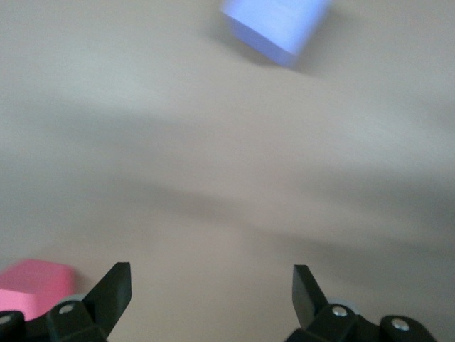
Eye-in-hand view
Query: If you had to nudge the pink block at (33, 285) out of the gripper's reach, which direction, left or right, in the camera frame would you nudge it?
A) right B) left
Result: B) left
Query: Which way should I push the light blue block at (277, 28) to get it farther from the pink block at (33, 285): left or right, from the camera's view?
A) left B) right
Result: B) right
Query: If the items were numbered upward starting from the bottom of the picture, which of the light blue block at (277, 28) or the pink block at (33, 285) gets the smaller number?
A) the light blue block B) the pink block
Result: B) the pink block
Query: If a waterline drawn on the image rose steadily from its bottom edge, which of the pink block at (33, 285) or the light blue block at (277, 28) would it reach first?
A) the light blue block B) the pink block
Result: B) the pink block
